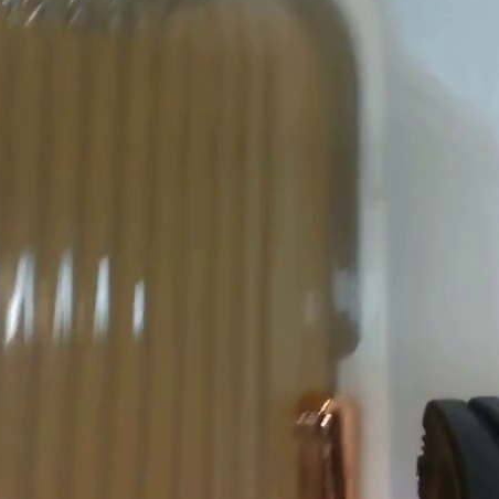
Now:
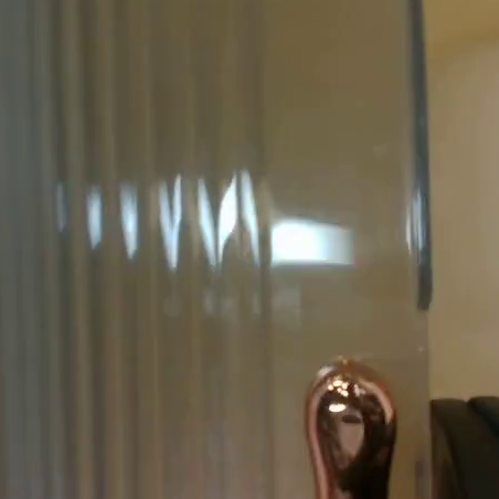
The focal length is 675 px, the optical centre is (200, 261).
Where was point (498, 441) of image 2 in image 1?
on the gripper
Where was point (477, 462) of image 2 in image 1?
on the gripper
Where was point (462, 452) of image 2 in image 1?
on the gripper
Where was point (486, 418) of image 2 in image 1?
on the gripper
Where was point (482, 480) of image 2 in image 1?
on the gripper
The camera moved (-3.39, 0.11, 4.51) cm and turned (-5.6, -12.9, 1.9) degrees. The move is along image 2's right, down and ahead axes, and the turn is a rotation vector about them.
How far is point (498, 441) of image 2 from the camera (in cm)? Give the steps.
In image 1: it moves with the camera, so can't triangulate
Estimated depth ≈ 10.1 cm
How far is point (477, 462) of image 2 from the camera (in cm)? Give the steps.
In image 1: it moves with the camera, so can't triangulate
Estimated depth ≈ 9.3 cm
